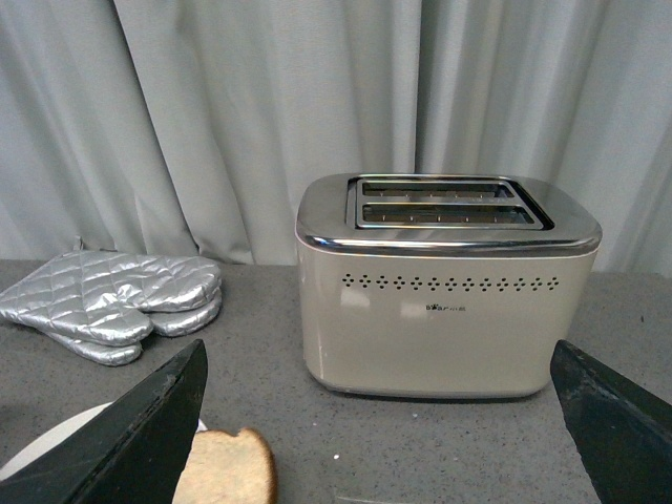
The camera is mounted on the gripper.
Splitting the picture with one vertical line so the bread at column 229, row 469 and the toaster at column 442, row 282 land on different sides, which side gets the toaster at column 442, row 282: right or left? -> Right.
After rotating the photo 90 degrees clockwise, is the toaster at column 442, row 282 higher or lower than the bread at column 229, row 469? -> Lower.
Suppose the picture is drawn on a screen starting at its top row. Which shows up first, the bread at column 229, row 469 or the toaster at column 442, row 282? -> The toaster.
